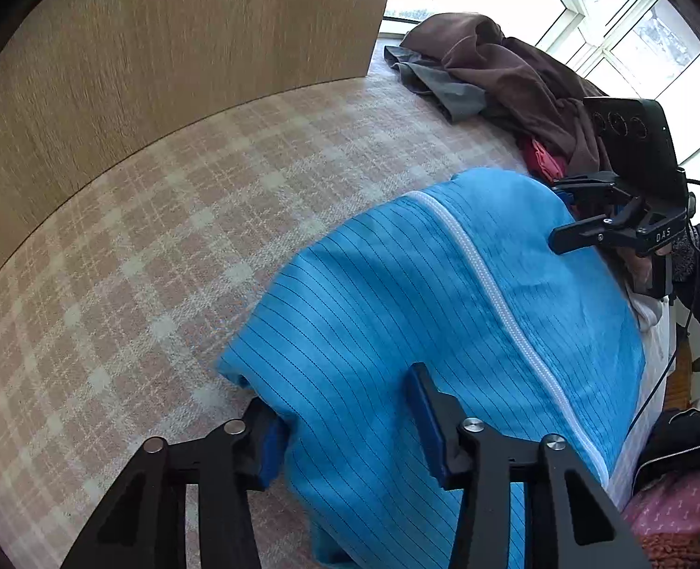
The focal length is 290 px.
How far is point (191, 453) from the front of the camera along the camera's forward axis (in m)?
0.066

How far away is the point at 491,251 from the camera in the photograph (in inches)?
5.42

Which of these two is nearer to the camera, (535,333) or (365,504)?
(365,504)

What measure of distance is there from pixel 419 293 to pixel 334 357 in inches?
1.86

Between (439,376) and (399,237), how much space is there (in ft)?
0.217

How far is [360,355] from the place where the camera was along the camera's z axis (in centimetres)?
10.6

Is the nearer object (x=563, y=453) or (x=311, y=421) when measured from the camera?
(x=563, y=453)

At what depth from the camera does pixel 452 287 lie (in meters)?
0.125

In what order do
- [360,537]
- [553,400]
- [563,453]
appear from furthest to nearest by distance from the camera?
[553,400] → [360,537] → [563,453]

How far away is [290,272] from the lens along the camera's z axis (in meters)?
0.112

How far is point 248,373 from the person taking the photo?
0.295 ft

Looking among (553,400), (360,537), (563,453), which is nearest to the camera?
(563,453)

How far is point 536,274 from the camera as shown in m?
0.146

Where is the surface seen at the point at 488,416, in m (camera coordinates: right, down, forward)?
(0.067, 0.063, 0.116)

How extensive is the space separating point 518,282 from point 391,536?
0.462 feet

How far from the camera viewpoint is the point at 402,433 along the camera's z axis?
0.356 ft

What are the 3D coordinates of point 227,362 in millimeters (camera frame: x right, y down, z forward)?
(-45, 28, 95)

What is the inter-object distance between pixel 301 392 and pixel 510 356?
0.344ft

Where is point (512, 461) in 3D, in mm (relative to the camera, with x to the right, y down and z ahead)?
(47, 51, 61)

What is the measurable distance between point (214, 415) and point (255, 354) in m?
0.068

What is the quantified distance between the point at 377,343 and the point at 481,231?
0.081 m

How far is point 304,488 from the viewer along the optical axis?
8.6 centimetres
